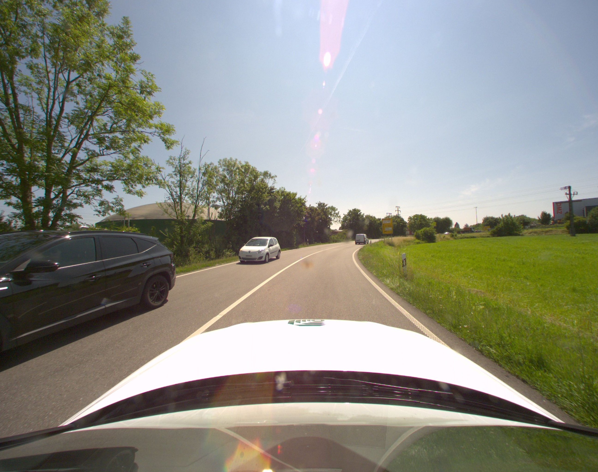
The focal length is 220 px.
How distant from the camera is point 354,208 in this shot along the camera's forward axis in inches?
2436

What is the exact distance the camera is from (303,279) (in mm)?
7823

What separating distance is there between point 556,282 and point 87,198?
18989 millimetres

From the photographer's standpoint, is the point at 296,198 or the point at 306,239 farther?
the point at 306,239

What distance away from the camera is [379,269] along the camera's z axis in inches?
357

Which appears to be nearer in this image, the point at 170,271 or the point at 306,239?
the point at 170,271

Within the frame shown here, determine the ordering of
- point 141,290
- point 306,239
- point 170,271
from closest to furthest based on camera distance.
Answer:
point 141,290, point 170,271, point 306,239

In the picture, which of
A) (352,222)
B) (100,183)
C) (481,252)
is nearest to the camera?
(100,183)

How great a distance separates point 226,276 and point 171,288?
327 cm

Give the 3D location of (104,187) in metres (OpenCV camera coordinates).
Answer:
(-7.47, -1.75, 8.39)

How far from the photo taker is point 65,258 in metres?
3.51

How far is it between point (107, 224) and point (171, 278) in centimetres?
634

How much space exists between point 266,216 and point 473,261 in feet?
61.8

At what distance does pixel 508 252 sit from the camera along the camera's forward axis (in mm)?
23353

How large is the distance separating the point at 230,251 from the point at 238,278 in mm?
9921

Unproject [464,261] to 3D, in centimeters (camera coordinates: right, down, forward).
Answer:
(1327, 218, 1839)

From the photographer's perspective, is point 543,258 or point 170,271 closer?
point 170,271

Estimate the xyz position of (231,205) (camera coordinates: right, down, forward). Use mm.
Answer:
(-6783, -2779, 21174)

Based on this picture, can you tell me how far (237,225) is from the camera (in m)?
20.4

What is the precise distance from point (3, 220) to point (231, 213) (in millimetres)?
13701

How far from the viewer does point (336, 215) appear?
49105 millimetres

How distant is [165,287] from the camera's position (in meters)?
5.04

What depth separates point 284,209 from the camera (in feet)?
88.2
